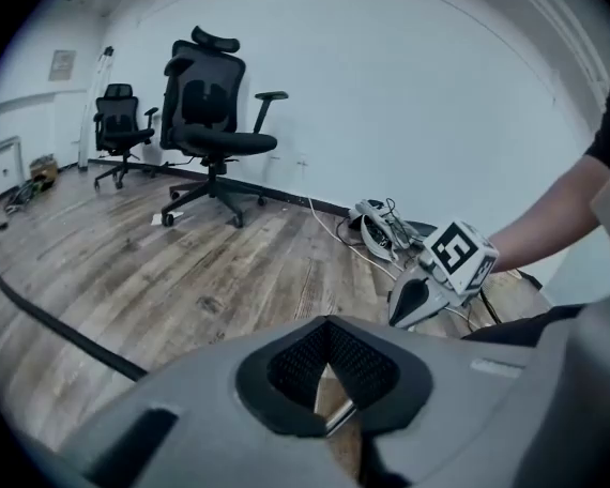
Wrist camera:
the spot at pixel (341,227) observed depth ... 1088 mm
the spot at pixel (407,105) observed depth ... 769 mm
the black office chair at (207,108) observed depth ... 759 mm
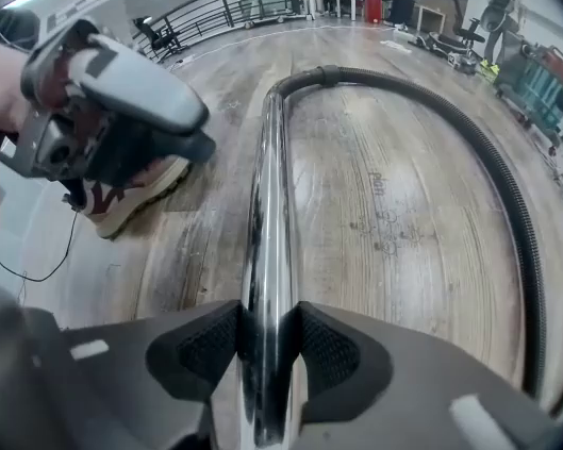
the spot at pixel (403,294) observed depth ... 154 mm
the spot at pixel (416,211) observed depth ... 187 mm
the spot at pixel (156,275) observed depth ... 207 mm
